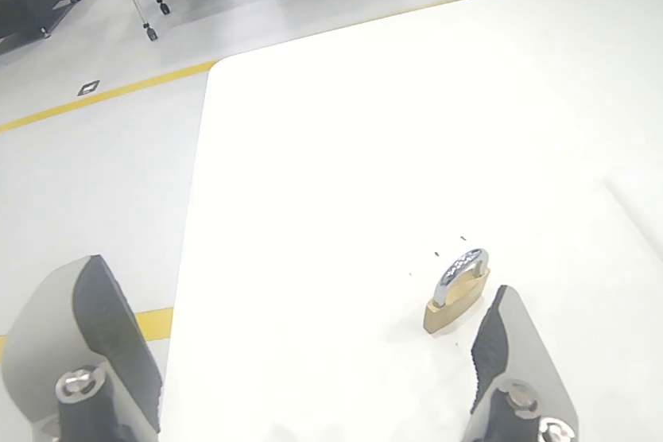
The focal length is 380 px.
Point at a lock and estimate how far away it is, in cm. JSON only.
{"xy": [462, 284], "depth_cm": 21.6}
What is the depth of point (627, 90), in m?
0.313
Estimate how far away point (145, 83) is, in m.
2.008
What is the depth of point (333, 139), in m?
0.357
